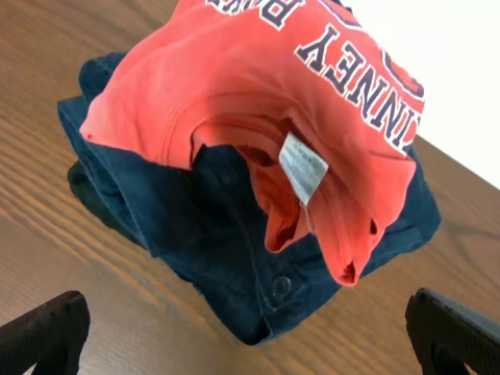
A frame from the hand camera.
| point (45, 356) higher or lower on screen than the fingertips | lower |
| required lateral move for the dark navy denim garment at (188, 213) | left |
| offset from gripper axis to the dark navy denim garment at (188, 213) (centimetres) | left by 4.3, down by 4.8 |
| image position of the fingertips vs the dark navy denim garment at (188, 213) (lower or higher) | lower |
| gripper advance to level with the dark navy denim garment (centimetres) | 13.4 |
